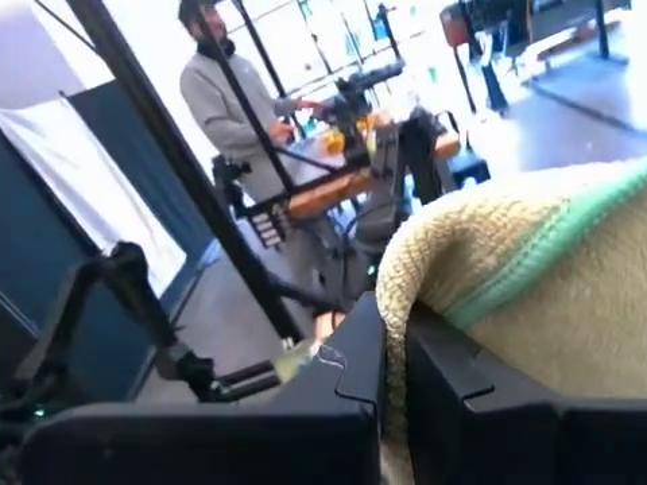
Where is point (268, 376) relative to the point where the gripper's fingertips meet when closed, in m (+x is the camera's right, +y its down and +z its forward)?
(-0.140, 0.284, 0.889)

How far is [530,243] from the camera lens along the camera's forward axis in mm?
96

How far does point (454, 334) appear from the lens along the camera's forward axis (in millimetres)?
78

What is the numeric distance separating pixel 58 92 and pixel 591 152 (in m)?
4.000

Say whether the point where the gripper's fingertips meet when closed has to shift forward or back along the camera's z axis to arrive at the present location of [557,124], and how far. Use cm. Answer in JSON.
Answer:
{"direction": "forward", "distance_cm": 328.9}

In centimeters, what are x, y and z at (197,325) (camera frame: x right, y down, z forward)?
(-98.2, 65.1, 350.4)

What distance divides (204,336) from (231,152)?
1.645 meters

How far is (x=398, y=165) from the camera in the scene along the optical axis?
0.663 metres

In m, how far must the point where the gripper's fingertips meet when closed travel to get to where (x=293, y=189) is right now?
2.004

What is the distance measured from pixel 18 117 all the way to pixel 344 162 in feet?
7.672

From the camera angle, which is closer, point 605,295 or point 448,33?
point 605,295

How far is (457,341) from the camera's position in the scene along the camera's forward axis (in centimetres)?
7.5

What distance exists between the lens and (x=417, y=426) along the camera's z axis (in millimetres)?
81

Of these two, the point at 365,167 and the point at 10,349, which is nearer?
the point at 365,167

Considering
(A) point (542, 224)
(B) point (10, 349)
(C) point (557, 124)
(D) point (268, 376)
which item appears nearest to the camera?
(A) point (542, 224)

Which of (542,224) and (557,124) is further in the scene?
(557,124)

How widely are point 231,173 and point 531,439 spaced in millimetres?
2242

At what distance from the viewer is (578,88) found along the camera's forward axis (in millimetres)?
3807

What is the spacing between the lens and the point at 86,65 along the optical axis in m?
3.712

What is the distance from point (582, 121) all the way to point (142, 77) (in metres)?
3.473

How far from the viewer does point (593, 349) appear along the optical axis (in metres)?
0.100

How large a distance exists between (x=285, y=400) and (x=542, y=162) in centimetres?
337.6

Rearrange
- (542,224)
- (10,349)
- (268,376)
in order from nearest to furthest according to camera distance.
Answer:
(542,224)
(268,376)
(10,349)

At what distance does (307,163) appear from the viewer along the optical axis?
213.1 cm

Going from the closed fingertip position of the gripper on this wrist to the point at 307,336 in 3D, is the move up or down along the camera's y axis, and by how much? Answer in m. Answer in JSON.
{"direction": "down", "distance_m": 0.184}

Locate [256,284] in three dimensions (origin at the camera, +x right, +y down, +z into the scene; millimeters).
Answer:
(-131, 85, 886)

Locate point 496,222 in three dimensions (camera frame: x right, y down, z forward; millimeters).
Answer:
(40, -5, 98)
